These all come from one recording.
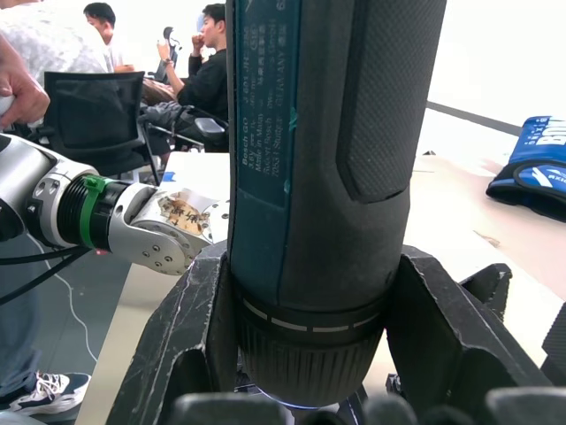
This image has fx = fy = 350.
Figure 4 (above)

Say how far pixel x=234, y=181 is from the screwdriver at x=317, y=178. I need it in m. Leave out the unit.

0.017

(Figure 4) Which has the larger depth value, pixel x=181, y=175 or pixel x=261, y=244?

pixel x=181, y=175

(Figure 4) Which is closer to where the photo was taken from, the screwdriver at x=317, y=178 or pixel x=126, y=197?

screwdriver at x=317, y=178

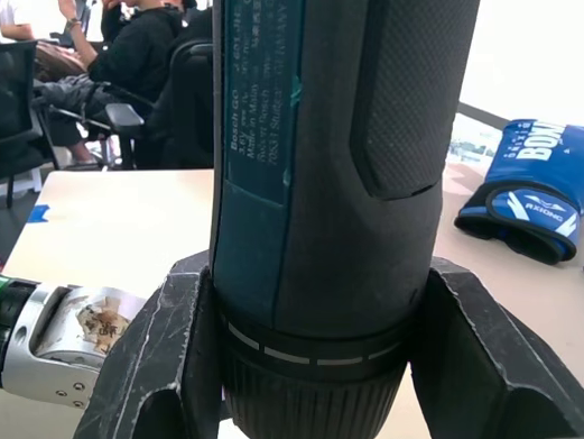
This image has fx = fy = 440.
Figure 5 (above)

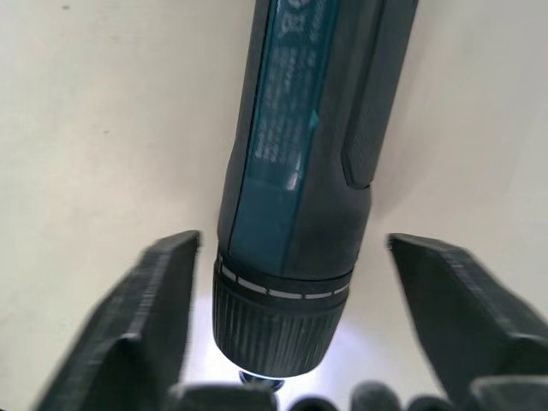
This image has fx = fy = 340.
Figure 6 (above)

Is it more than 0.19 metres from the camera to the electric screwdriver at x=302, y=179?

no

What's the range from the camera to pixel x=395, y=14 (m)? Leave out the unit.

0.072

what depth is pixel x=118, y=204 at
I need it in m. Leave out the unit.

0.110

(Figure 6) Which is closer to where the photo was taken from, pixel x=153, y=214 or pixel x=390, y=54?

pixel x=390, y=54

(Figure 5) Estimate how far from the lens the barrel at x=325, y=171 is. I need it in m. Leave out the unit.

0.057

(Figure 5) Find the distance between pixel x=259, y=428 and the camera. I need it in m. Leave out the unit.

0.083

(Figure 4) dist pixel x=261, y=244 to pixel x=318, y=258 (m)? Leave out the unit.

0.011

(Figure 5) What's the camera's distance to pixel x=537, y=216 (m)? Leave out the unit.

0.506

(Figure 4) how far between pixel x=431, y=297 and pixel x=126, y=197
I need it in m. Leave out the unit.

0.240

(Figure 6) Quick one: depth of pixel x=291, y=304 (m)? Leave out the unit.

0.088

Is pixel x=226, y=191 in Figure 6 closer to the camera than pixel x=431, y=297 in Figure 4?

no

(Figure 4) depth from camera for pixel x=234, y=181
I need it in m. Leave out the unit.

0.065

